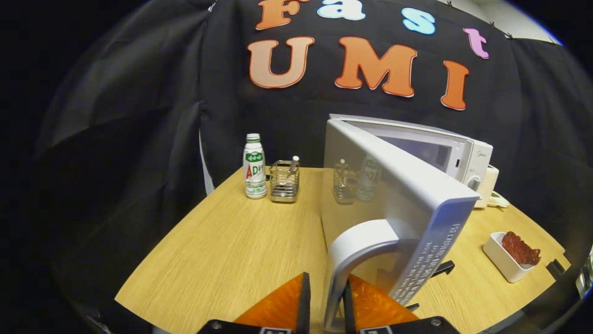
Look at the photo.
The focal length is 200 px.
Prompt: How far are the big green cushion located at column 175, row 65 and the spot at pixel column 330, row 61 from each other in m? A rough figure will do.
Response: Not in frame.

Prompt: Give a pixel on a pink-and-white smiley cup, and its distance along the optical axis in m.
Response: Can't see any pink-and-white smiley cup.

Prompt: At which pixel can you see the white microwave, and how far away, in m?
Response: column 467, row 156, 0.37 m

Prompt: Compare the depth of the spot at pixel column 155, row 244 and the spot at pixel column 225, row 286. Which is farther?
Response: spot at pixel column 155, row 244

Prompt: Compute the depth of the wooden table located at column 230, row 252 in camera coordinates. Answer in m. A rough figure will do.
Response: 0.33

